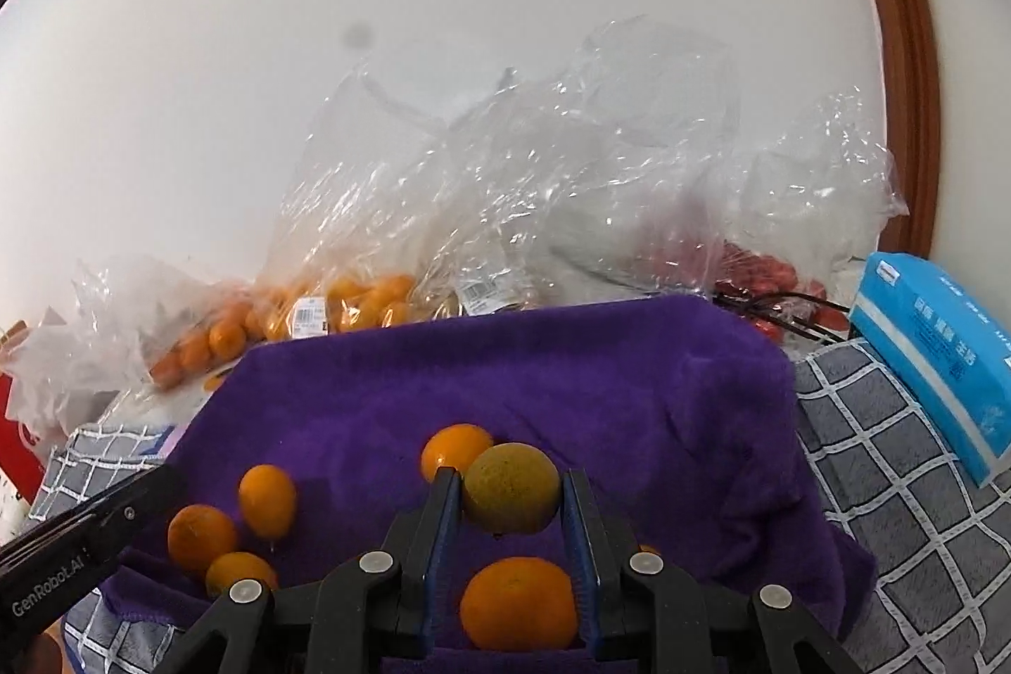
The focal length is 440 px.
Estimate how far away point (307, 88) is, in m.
0.322
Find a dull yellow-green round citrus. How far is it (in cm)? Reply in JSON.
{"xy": [512, 487], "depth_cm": 10.8}
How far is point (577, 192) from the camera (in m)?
0.252
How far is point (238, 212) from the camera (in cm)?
38.9
